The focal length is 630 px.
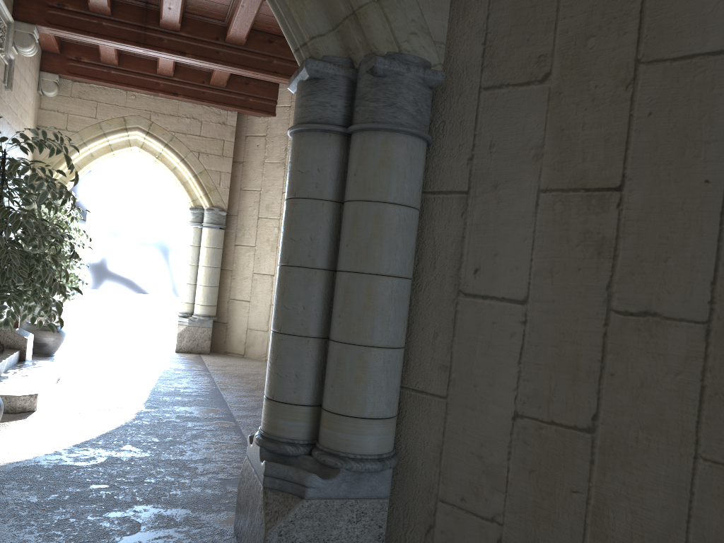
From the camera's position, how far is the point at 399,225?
2017 millimetres

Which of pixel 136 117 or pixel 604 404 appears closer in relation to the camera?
pixel 604 404

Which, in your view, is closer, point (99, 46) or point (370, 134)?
point (370, 134)

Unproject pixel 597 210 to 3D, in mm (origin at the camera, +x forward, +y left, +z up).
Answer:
(1760, -663, 254)

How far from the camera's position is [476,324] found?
200 cm

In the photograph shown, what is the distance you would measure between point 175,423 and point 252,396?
47.1 inches

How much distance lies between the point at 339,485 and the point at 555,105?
134 cm

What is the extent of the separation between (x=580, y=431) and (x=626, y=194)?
67 cm

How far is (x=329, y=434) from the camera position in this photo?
6.73 ft

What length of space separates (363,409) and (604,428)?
723mm

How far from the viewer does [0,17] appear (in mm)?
4873

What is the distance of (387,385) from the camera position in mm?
2042

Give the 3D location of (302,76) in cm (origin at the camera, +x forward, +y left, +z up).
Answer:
(212, 20, 76)

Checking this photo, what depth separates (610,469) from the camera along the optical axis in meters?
1.70

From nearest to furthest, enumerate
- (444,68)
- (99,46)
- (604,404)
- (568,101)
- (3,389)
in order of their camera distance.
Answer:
(604,404) < (568,101) < (444,68) < (3,389) < (99,46)

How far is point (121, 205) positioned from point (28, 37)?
12.2 feet

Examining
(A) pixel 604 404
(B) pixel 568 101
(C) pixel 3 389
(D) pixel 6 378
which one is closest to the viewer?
(A) pixel 604 404

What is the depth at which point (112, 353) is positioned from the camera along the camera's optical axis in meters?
6.82

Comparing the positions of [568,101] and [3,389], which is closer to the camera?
[568,101]

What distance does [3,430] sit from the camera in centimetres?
348

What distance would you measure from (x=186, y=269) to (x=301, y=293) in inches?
230

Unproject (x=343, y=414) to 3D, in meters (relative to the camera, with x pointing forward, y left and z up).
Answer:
(2.02, 0.06, -0.37)

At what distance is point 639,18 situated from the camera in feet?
5.62
